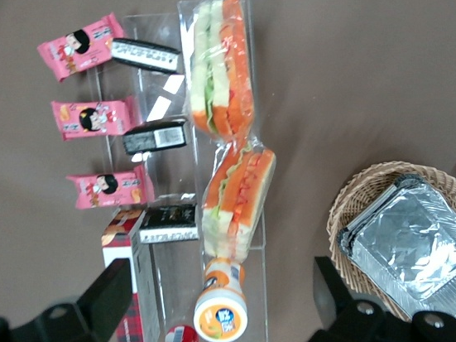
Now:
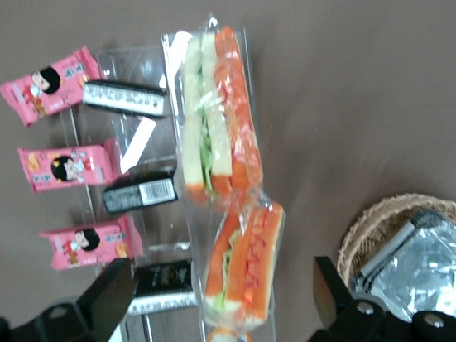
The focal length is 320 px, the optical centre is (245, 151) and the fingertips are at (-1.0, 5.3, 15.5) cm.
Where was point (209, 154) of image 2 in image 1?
[211, 91]
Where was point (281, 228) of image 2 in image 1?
[272, 168]
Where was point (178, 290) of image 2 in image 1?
[183, 225]
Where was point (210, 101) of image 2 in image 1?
[215, 51]
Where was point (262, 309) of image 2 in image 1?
[249, 219]
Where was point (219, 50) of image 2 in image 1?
[225, 13]
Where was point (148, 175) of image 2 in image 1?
[162, 123]
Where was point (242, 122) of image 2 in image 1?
[241, 69]
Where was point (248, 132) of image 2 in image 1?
[245, 78]
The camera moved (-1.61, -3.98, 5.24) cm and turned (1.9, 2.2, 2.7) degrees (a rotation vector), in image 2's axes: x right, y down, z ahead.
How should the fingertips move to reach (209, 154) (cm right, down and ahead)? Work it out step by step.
Match in image 1: (211, 91)
Lens distortion: small
With the camera's turn undone = (211, 91) rotated by (-1.9, -2.2, -2.7) degrees = (196, 104)
Disparity in y = 104 - 154 = -50 px
Pixels from centre = 104 - 151 = -47 px
Depth = (focal length * move down - pixels from centre * move ahead) / disparity = (320 * (-3.98) - (-47) * 5.24) / (-50) = (-1273.6 - (-246.28)) / (-50) = -1027.32 / (-50) = 20.5 cm
Right of the camera = (x - centre x) * depth / focal length = (209 - 245) * 20.5 / 320 = -2.3 cm
Down from the camera = (y - centre y) * depth / focal length = (154 - 151) * 20.5 / 320 = 0.2 cm
From the fingertips = (right, down, depth) - fingertips = (-2.3, 0.2, 20.5) - (-1.0, 5.3, 15.5) = (-1.3, -5.1, 5.0) cm
Would the fingertips close on that exact spot? no
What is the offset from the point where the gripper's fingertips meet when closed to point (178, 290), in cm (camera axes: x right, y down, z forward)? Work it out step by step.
Match in image 1: (183, 225)
Lens distortion: small
With the camera's turn undone = (183, 225) rotated by (-1.9, -2.2, -2.7) degrees = (173, 240)
Disparity in y = 240 - 290 = -50 px
Pixels from centre = 240 - 151 = 89 px
Depth = (focal length * move down - pixels from centre * move ahead) / disparity = (320 * (-3.98) - 89 * 5.24) / (-50) = (-1273.6 - 466.36) / (-50) = -1739.96 / (-50) = 34.8 cm
Right of the camera = (x - centre x) * depth / focal length = (178 - 245) * 34.8 / 320 = -7.3 cm
Down from the camera = (y - centre y) * depth / focal length = (290 - 151) * 34.8 / 320 = 15.1 cm
From the fingertips = (right, down, depth) - fingertips = (-7.3, 15.1, 34.8) - (-1.0, 5.3, 15.5) = (-6.3, 9.8, 19.3) cm
Would the fingertips close on that exact spot? no
